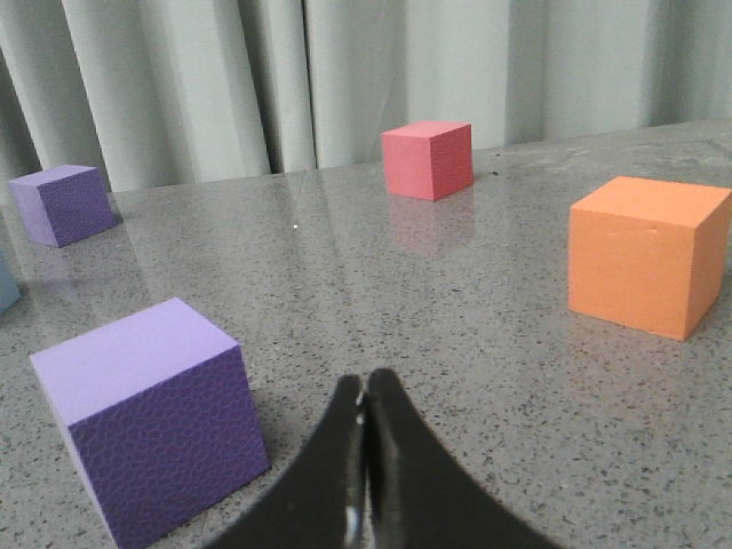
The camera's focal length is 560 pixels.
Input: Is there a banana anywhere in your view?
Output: No, there isn't.
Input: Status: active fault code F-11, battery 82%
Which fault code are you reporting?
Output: F-11
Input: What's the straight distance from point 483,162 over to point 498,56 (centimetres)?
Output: 12.7
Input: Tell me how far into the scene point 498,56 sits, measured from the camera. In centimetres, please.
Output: 64.2
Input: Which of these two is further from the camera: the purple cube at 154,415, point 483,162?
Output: point 483,162
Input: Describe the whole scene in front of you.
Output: A speckled grey surface stretches out in front of me, with a purple block close by on the left, an orange one on the right, and a red one toward the back. Another purple block sits at the far left, and part of a blue object shows at the left edge. Pale curtains hang behind the surface, and my dark gripper points in from the bottom.
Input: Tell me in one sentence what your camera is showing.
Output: I see several coloured blocks spread out on a speckled grey surface, with a pale curtain behind it and the dark tips of my gripper at the bottom.
